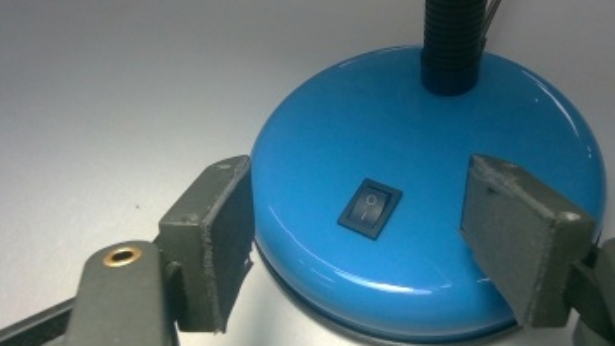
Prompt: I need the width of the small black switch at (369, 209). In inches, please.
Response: 0.5 inches

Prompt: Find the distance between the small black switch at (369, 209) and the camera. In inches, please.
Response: 5.1 inches

